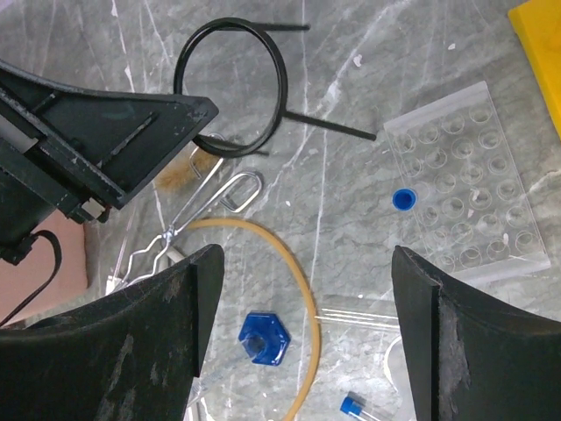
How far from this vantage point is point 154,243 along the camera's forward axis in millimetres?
451

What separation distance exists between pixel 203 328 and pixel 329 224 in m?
0.220

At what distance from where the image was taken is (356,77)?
32.0cm

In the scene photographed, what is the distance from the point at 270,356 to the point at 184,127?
0.243 metres

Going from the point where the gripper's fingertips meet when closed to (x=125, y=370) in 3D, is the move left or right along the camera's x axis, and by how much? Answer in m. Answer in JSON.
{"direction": "left", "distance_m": 0.042}

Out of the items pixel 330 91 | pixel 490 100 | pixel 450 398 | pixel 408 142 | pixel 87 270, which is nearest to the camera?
pixel 450 398

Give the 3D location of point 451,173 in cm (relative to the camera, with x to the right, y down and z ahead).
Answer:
(13.5, -2.9, 28.6)

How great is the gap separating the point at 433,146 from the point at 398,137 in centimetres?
3.0

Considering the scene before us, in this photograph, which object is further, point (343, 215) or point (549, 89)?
point (343, 215)

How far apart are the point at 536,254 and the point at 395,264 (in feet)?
0.637

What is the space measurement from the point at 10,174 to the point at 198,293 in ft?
0.418

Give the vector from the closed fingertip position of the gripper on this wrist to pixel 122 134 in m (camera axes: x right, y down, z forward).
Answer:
(-0.098, -0.060, 0.072)

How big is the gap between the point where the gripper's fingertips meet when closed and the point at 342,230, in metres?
0.193

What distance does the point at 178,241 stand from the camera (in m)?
0.434

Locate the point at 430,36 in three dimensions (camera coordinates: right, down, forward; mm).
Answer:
(119, -138, 288)

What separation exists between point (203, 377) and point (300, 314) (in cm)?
14.9

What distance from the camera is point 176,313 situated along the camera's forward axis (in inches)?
4.36

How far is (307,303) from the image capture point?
0.356 metres

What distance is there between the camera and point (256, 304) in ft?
1.275

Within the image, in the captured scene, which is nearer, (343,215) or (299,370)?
(343,215)

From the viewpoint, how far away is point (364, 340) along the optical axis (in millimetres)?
334

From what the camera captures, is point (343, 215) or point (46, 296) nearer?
point (343, 215)

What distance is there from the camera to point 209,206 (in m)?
0.407

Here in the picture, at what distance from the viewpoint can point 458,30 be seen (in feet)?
0.910

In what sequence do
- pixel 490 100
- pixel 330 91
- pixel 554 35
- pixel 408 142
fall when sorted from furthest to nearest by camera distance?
pixel 330 91 > pixel 408 142 > pixel 490 100 > pixel 554 35

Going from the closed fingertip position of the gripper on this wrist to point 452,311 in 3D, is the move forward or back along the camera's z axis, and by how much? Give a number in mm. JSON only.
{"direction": "back", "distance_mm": 70}

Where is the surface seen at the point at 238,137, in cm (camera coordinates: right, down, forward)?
(-4.0, -7.3, 38.4)
